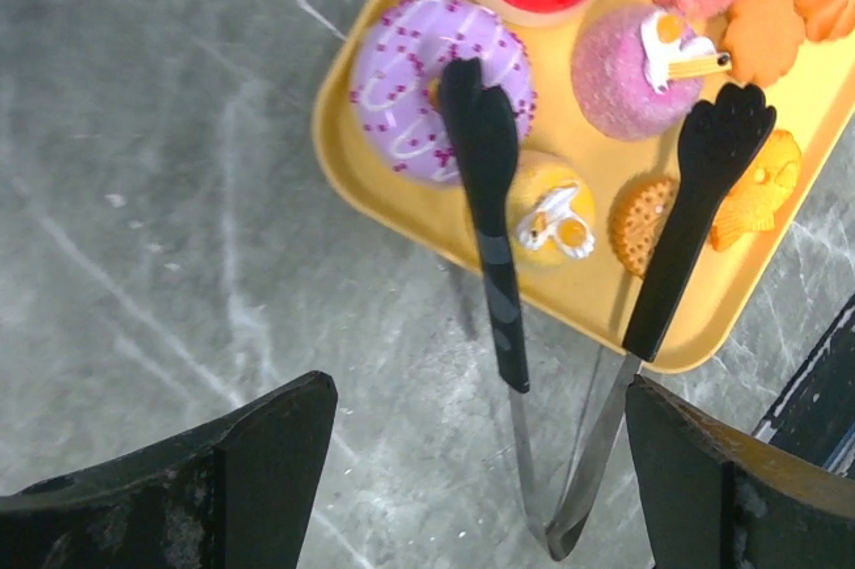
To reach the yellow tray at pixel <584, 293>, which way would the purple doughnut at pixel <426, 33> need to slide across the image, right or left? Right.
Which is it in the photo: is the yellow tray at pixel <584, 293> up or down from the purple doughnut at pixel <426, 33>? Down.
